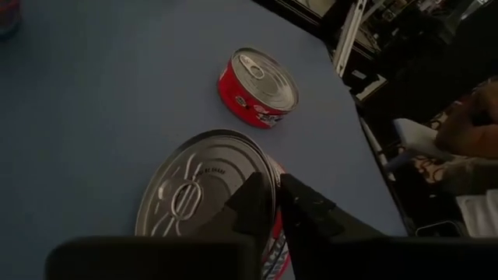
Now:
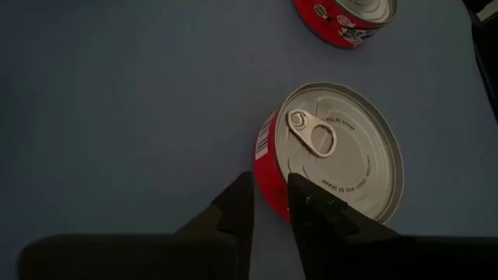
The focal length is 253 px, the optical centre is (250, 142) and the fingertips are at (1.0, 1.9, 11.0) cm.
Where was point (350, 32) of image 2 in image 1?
[265, 116]
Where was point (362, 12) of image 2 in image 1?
[271, 101]
